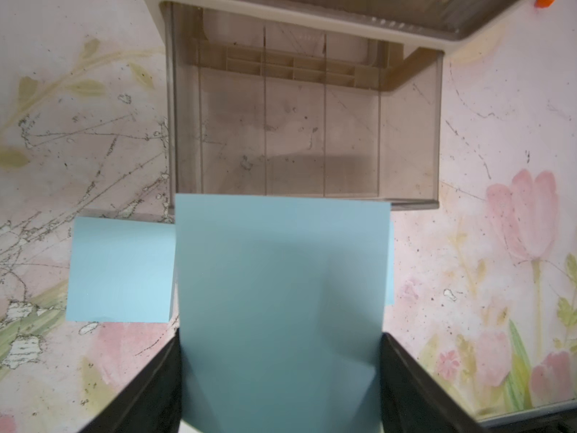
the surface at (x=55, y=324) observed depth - 19 cm.
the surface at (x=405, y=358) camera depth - 8 cm.
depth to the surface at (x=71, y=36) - 19 cm.
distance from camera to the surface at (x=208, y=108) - 21 cm.
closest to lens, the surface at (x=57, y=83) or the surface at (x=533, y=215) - The surface at (x=57, y=83).
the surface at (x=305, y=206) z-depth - 9 cm.
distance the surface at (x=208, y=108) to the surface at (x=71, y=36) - 12 cm.
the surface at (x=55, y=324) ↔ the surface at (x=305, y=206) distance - 24 cm.
